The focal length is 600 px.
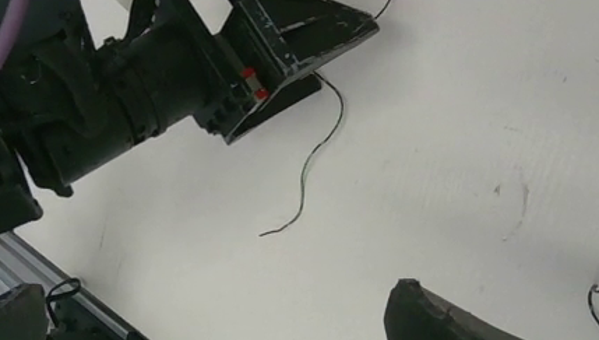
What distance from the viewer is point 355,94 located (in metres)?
0.450

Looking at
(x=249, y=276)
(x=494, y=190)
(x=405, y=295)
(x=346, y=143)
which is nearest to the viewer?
(x=405, y=295)

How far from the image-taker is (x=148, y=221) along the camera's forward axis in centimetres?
58.7

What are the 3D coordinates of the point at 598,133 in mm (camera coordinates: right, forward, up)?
(158, 350, 19)

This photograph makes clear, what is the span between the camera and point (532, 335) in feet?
1.177

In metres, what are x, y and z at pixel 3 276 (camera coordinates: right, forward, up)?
(-0.416, 0.784, -0.147)

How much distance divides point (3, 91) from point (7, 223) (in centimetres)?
7.7

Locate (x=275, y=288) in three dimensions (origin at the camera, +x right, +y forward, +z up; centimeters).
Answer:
(-2.2, 47.8, -9.5)

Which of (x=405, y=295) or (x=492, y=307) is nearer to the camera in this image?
(x=405, y=295)

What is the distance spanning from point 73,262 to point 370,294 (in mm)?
402

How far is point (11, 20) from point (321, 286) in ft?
0.939

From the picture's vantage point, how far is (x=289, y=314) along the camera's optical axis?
1.533 ft

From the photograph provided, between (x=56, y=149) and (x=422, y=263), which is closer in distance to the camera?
(x=56, y=149)

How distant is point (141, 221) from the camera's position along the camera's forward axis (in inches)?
23.38

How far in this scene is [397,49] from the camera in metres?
0.432

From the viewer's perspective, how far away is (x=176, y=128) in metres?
0.573

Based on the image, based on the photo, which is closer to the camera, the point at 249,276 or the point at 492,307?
the point at 492,307

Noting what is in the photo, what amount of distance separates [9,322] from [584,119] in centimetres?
32.8

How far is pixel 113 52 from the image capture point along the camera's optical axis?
34.5cm

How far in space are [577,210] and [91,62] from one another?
27.3 cm

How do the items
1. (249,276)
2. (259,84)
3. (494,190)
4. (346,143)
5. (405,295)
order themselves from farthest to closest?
1. (249,276)
2. (346,143)
3. (494,190)
4. (259,84)
5. (405,295)

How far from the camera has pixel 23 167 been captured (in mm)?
316

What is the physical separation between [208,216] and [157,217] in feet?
0.244
